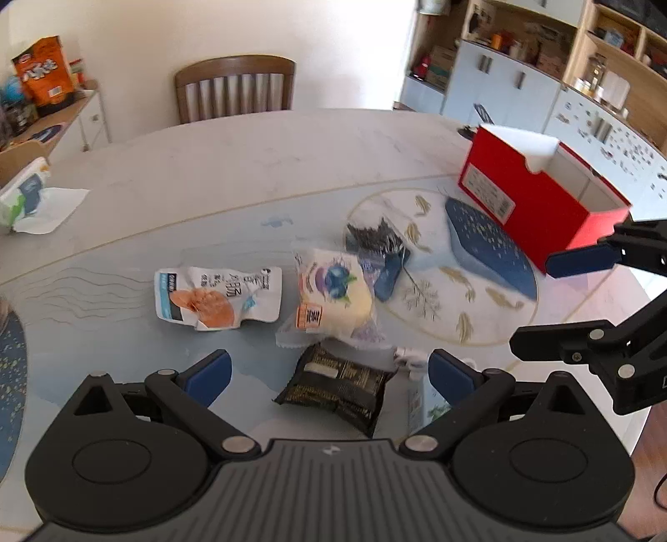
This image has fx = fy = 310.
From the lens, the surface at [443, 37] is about 209.1 cm away.
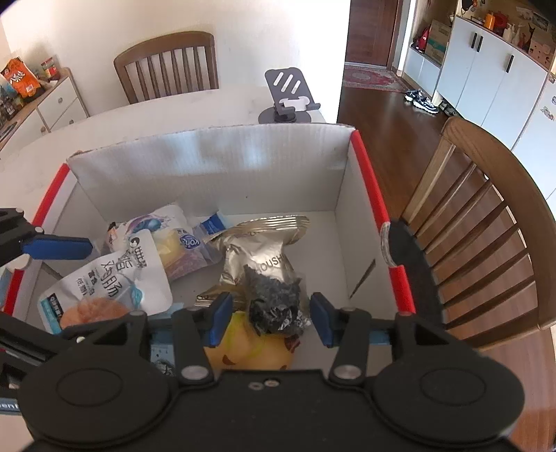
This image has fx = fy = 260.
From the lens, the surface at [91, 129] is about 38.9 cm away.
